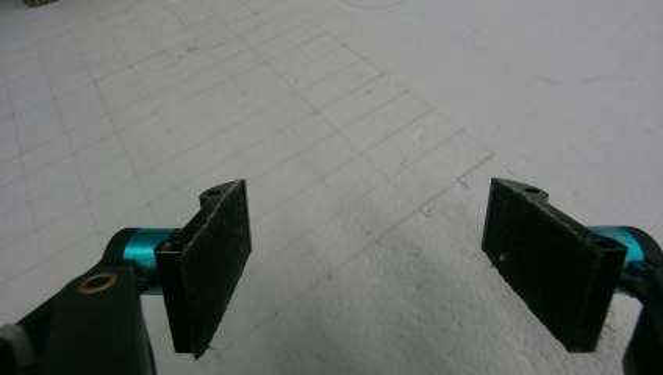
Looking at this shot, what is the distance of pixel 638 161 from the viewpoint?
150 millimetres

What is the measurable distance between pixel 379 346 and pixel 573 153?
124 millimetres

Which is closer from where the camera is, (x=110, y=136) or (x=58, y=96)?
(x=110, y=136)

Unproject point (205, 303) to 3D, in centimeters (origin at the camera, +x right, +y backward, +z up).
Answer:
(-2.7, -7.4, -2.6)

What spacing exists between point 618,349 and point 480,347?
4.3 cm

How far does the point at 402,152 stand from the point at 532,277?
0.303 ft

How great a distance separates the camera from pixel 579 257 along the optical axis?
66mm

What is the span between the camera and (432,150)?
0.532 feet

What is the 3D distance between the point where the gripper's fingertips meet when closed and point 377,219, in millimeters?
33

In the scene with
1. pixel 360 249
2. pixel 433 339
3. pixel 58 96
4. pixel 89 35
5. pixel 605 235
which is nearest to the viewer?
pixel 605 235

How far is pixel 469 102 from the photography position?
0.587ft

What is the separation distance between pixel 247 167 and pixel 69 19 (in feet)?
0.761

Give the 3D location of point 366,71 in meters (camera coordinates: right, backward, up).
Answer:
(0.021, -0.201, 0.069)

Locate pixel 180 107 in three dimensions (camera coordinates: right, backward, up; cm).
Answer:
(-8.7, -19.5, 4.6)

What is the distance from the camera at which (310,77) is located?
0.202 metres

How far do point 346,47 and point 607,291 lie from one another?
0.627 ft

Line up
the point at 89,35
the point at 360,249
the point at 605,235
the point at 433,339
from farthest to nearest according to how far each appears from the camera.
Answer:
the point at 89,35 → the point at 360,249 → the point at 433,339 → the point at 605,235

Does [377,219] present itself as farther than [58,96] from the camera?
No

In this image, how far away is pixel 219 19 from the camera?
0.815 feet

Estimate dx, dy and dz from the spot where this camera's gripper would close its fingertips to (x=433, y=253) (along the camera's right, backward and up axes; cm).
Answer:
(3.1, -2.0, -2.0)

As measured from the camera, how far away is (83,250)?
146 millimetres

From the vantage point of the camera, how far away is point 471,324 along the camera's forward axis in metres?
0.117

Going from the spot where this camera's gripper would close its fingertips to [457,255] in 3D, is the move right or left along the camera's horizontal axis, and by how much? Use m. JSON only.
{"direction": "right", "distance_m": 0.040}

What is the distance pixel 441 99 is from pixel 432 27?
0.230ft

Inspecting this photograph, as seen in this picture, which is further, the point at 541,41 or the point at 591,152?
the point at 541,41

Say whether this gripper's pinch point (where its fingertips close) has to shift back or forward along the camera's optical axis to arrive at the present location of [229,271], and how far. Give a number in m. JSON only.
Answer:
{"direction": "back", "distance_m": 0.024}

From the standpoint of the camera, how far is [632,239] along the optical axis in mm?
72
